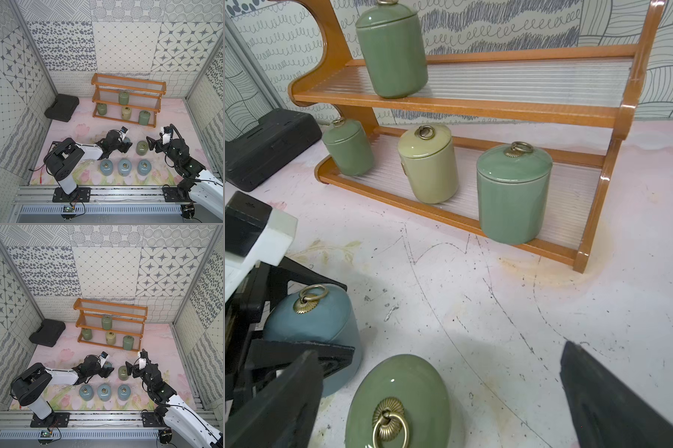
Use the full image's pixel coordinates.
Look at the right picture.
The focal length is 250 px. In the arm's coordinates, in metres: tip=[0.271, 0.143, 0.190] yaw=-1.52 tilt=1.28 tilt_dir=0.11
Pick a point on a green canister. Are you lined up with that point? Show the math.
Green canister: at (399, 403)
Going straight down, the gripper lands at: (481, 438)
Gap right in the picture ≈ -0.047 m
Gap up in the picture ≈ 0.007 m
Picture right, in the arm's axes = (cos(yaw), sin(yaw)) = (cos(-1.52), sin(-1.52)) = (0.051, -0.999)
Picture up, in the arm's axes = (-sin(yaw), cos(yaw)) = (0.999, 0.051)
Move = gap right × picture right + gap up × picture up = -0.047 × (0.051, -0.999) + 0.007 × (0.999, 0.051) = (0.005, 0.047) m
Goal = tip + move = (0.271, 0.143) + (0.005, 0.047) = (0.276, 0.190) m
Distance to move = √(0.005² + 0.047²) = 0.047 m
Lined up (within 0.02 m)? 0.047 ≥ 0.02, so no
